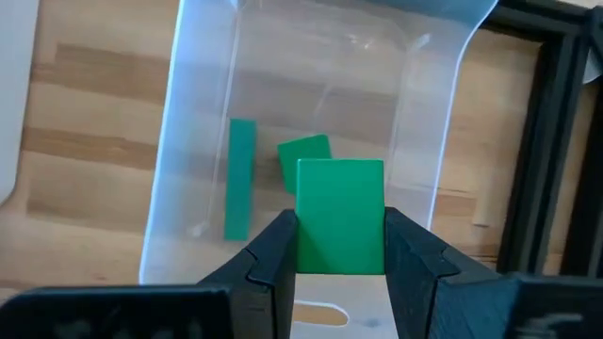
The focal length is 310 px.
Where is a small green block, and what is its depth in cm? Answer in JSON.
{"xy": [241, 140], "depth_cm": 18.4}
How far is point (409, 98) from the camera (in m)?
0.221
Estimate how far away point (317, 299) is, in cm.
22.6
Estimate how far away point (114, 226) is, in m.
0.206
